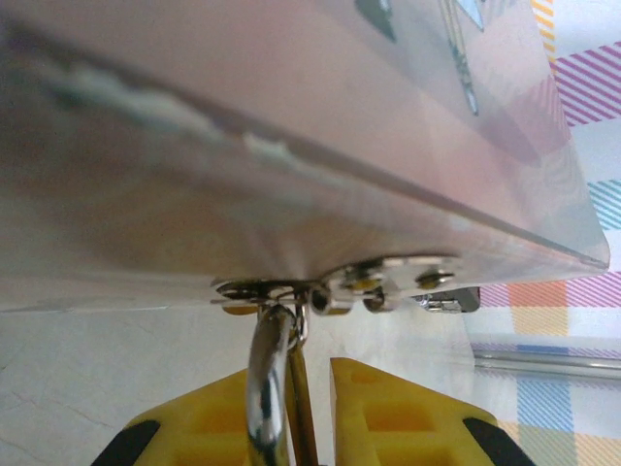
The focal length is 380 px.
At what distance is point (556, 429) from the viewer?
27.32 inches

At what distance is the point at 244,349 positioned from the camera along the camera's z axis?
199 mm

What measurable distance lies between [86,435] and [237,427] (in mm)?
93

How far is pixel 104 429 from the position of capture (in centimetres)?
13.4

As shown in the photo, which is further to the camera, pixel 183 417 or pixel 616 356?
pixel 616 356

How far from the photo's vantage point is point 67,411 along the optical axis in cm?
12.5

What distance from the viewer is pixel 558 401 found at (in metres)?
0.72

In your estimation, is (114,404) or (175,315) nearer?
(114,404)

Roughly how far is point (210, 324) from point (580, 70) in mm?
473

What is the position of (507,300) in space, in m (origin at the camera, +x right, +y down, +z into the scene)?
(0.373, 0.122, 0.695)

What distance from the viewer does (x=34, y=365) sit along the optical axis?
118 mm

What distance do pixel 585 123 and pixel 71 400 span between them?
0.56 m

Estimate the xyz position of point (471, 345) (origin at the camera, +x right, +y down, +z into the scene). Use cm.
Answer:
(36.4, 24.3, 83.0)

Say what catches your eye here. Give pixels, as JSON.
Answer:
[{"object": "hasp", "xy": [330, 290]}]

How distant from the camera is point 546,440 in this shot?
689 mm

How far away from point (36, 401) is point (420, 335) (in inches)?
16.74

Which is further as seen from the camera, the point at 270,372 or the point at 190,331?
the point at 190,331

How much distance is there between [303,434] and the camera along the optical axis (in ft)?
0.27
